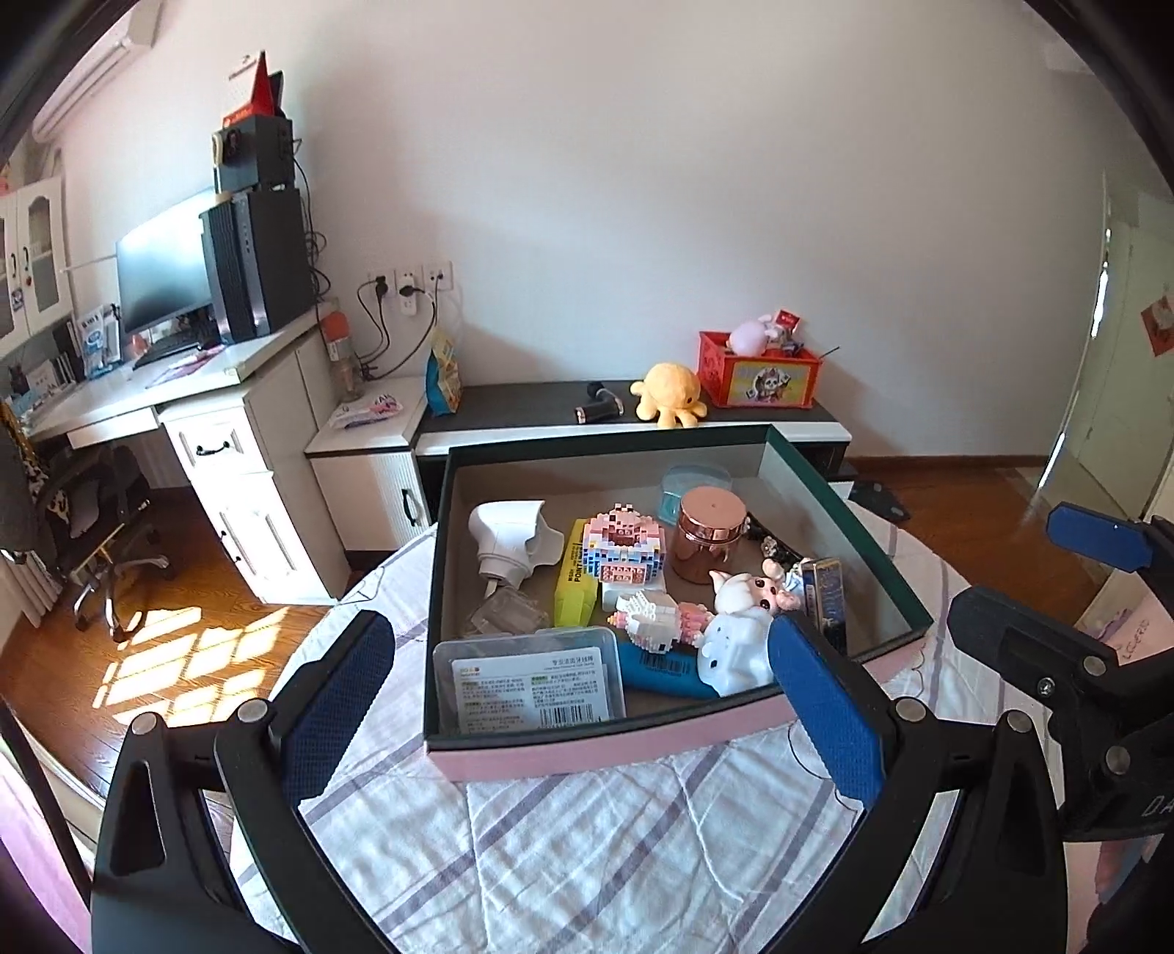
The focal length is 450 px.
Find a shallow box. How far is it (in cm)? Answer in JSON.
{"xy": [588, 475], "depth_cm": 37.5}
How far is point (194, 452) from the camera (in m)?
0.782
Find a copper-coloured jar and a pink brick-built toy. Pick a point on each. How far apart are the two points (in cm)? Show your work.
Copper-coloured jar: at (706, 534), depth ≈ 27.6 cm
Pink brick-built toy: at (621, 541), depth ≈ 28.4 cm
Gap in the image plane ≈ 5.4 cm
Depth gap = 28.4 - 27.6 = 0.8 cm
Distance = sqrt(gap in the image plane^2 + depth gap^2) = sqrt(5.4^2 + 0.8^2) = 5.5 cm
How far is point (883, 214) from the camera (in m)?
1.071
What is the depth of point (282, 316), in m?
0.909
